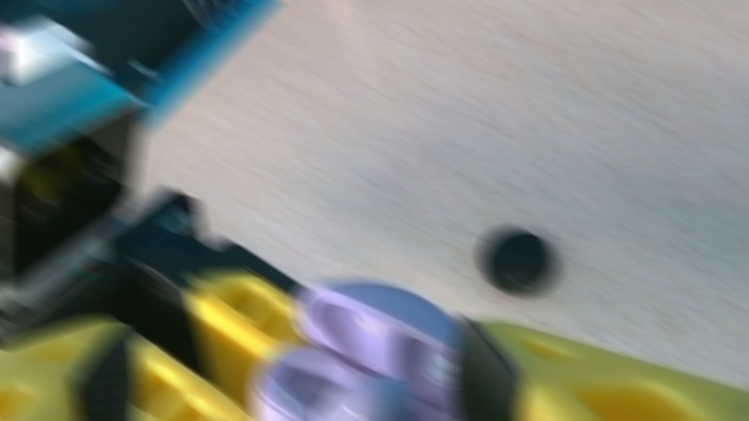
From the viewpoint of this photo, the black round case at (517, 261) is 43.5 cm away.
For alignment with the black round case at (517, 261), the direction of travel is right.
